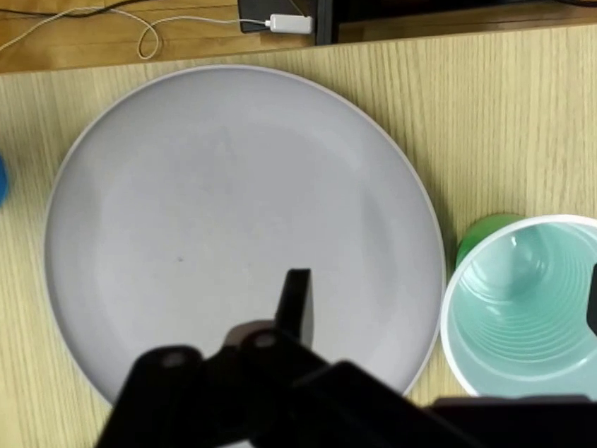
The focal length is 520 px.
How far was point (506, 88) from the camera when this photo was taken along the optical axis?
0.299 meters

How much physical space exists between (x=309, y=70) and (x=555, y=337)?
0.690 ft

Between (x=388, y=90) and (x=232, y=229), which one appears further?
(x=232, y=229)

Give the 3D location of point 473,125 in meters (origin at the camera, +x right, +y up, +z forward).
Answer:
(0.106, 0.060, 0.306)

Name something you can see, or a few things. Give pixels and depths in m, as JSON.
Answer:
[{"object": "grey plate", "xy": [237, 192], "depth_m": 0.341}, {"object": "green cup", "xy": [525, 298], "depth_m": 0.309}]

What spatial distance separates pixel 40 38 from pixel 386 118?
1036 mm

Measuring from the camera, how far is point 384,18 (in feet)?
3.078

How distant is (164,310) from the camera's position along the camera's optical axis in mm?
365

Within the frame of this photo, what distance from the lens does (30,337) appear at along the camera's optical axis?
0.394 meters

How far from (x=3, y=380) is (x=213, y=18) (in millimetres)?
811

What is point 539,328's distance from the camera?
279mm

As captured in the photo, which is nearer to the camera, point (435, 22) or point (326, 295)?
point (326, 295)

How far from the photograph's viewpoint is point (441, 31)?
0.944 metres

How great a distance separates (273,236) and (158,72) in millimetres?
126

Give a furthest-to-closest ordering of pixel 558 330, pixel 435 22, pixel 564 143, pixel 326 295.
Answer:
pixel 435 22
pixel 326 295
pixel 564 143
pixel 558 330

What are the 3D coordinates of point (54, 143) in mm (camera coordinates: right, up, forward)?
(-159, 53, 362)

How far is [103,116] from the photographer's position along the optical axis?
33.9cm

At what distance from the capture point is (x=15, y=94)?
0.362 meters
